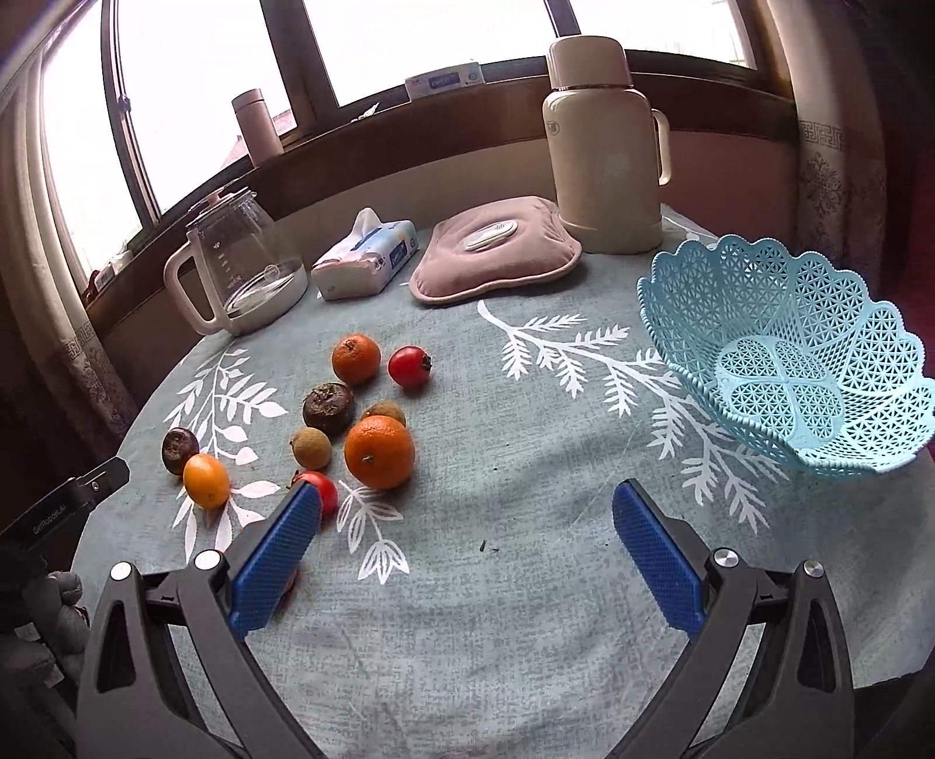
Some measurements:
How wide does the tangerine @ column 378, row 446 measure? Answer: Measured across, the tangerine @ column 378, row 446 comes to 0.037 meters.
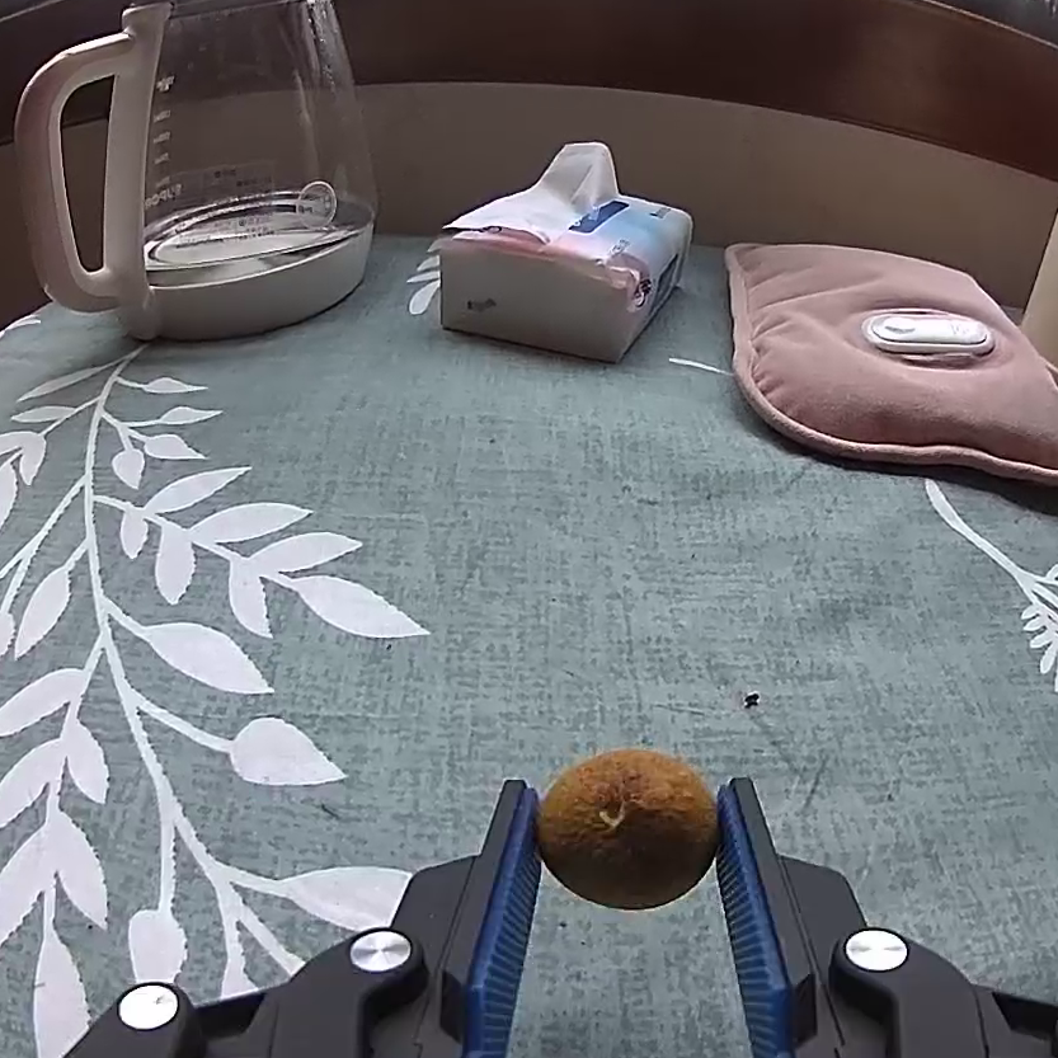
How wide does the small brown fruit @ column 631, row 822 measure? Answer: Measured across, the small brown fruit @ column 631, row 822 comes to 0.026 meters.
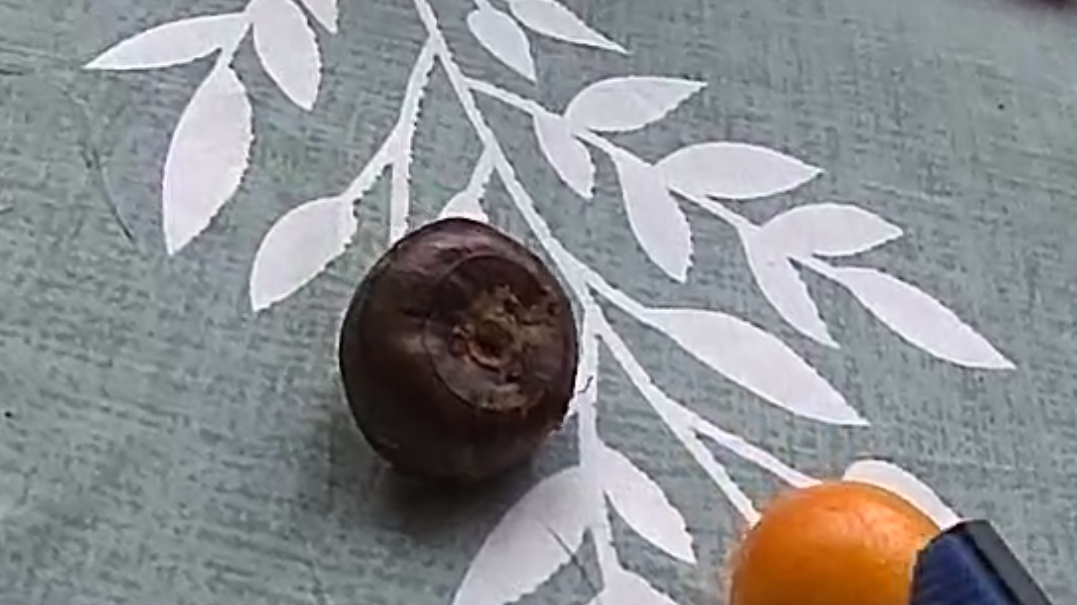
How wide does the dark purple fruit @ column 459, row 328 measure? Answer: Measured across, the dark purple fruit @ column 459, row 328 comes to 0.042 meters.
